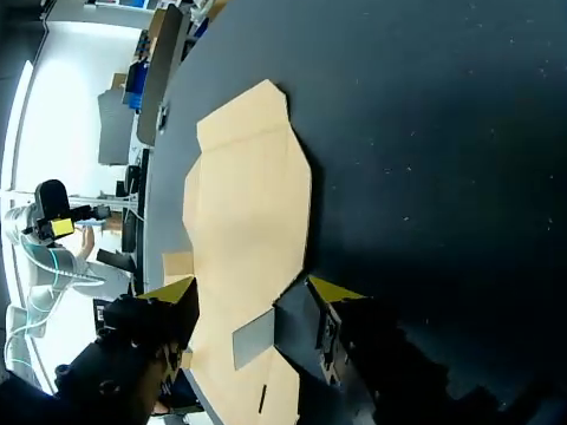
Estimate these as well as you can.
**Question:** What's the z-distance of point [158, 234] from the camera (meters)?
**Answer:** 0.565

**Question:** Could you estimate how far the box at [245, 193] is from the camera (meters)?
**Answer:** 0.226

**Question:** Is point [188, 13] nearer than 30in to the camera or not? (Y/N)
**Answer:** N

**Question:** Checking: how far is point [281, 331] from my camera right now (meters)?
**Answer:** 0.176

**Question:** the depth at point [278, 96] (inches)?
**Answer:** 7.4

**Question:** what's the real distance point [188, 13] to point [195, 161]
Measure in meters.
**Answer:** 2.343

